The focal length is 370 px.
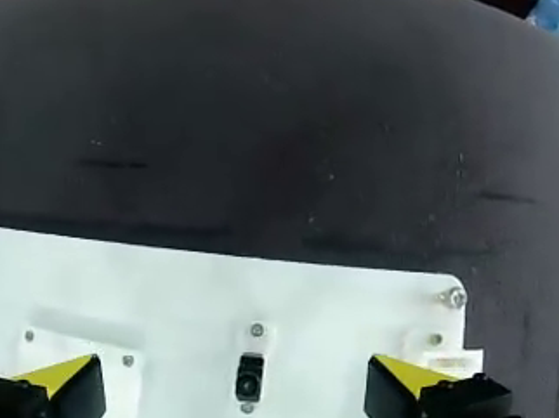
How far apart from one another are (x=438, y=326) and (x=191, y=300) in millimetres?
107

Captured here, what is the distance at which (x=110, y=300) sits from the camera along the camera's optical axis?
14.2cm

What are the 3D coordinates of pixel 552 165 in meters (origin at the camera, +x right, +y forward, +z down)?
(0.178, 0.189, -0.031)

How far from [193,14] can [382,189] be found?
0.159 metres

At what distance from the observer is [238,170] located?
0.174m

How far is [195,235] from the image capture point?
16.2 cm

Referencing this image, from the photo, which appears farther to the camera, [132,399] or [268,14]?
[268,14]

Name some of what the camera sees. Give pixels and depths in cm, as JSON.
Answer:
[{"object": "small black connector", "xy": [250, 377], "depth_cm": 11.4}]

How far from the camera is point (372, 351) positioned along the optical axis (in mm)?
142

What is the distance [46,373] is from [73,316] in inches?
2.51

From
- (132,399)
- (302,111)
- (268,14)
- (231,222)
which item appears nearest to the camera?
(132,399)

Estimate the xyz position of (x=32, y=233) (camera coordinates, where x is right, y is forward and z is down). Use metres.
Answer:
(-0.120, 0.150, 0.010)

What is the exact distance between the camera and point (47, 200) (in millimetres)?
163

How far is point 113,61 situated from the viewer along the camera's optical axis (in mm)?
194

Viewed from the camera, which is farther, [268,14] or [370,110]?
[268,14]

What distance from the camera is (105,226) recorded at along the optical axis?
0.527ft

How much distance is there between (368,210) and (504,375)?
112 mm

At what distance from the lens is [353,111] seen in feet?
0.619
